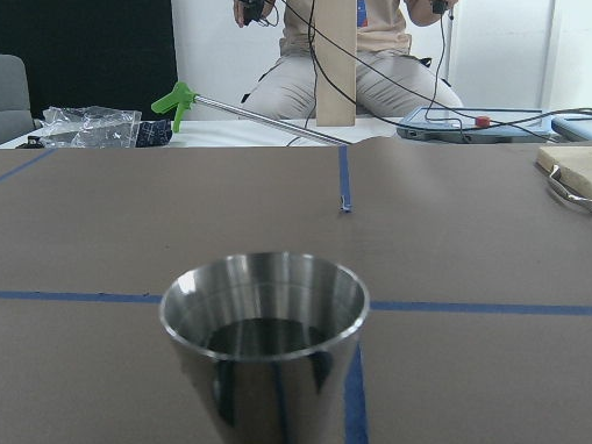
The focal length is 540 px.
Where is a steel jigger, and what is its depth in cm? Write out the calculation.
Pixel: (264, 324)
Endpoints: (221, 437), (282, 253)
Apparent size = sqrt((282 - 221)^2 + (437 - 253)^2) = 194 px
Actual size: about 4.9 cm
Depth = focal length * actual size / apparent size = 540 * 4.9 / 194 = 13.6 cm
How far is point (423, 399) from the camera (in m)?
0.259
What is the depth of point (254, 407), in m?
0.120
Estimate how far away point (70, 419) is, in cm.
25.8
